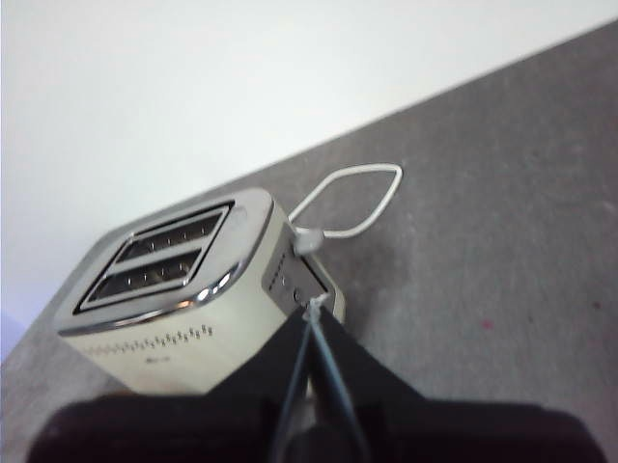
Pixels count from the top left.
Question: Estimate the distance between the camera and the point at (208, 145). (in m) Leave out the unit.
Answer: 0.915

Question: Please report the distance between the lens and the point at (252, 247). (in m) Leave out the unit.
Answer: 0.362

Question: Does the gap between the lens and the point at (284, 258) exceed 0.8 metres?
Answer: nope

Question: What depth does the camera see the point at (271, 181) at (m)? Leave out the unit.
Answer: 0.861

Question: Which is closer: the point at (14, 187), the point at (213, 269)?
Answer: point at (213, 269)

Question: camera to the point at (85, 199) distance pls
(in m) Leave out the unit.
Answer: 1.047

